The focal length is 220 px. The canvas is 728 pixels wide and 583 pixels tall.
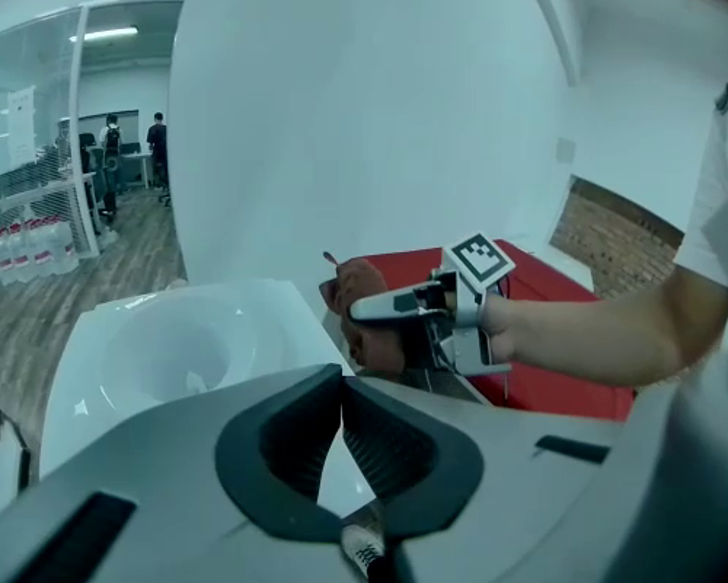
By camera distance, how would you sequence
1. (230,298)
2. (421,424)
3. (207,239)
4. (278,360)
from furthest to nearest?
(207,239)
(230,298)
(278,360)
(421,424)

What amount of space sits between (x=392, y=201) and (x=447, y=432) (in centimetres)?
59.3

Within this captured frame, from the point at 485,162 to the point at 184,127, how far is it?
0.967 m

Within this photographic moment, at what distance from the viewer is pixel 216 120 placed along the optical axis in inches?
9.55

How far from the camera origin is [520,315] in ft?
0.730

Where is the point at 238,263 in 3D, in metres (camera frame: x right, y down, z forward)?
(-0.262, -0.057, 0.412)

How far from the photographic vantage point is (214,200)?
0.317 m

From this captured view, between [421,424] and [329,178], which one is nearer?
[421,424]

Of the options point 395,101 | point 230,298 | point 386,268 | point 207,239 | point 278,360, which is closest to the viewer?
point 278,360

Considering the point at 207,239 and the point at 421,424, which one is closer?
the point at 421,424

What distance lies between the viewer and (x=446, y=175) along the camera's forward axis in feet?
2.129

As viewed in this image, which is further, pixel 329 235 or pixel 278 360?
pixel 329 235

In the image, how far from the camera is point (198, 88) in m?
0.196

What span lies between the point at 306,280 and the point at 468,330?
0.422 meters

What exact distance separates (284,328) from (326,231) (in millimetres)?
335

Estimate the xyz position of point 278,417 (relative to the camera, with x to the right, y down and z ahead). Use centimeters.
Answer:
(-2.7, 4.2, 6.5)

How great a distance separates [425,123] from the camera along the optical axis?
1.601ft

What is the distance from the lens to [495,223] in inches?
43.31

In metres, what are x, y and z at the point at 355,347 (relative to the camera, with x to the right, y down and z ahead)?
(-0.009, 0.065, 0.252)

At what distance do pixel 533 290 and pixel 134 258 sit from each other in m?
2.795

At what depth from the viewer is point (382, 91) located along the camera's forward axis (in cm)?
37.2

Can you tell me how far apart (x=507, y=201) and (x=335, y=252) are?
1073 millimetres

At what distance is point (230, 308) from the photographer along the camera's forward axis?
20.5cm
